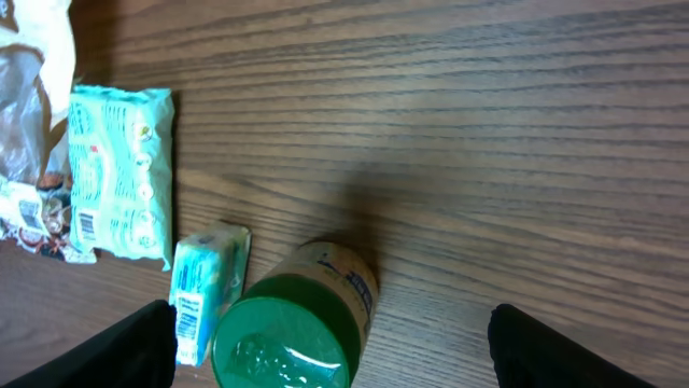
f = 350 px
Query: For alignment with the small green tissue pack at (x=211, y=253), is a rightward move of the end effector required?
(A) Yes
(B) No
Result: B
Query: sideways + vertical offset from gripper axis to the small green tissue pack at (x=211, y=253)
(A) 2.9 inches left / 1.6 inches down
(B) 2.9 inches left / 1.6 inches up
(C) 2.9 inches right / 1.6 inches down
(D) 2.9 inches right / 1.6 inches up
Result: A
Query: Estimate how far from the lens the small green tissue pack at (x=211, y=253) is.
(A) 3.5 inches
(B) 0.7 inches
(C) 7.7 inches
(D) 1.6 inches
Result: C
